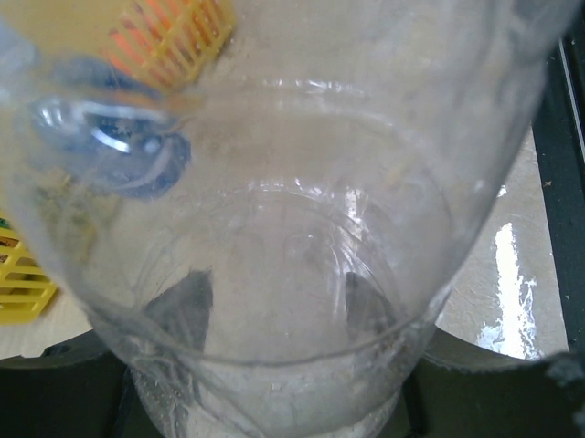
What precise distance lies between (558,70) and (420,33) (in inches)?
4.57

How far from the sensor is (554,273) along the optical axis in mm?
227

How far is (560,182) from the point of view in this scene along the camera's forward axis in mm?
243

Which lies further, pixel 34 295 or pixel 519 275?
pixel 34 295

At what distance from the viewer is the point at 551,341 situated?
21.5cm

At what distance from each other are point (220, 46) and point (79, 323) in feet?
1.032

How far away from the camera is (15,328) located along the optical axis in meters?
0.354

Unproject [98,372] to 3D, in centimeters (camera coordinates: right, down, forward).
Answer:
(-3.5, 2.7, 6.2)

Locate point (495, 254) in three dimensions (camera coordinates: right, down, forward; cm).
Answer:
(13.4, 2.2, 24.1)

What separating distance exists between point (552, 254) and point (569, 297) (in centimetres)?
2.8

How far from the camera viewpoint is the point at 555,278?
0.225m

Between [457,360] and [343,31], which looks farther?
[343,31]

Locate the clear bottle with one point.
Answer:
(292, 275)

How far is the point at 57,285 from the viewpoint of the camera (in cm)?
34.1

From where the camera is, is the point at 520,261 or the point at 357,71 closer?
the point at 520,261

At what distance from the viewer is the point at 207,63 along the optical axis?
37.6 centimetres

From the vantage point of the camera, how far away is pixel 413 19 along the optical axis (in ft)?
1.065
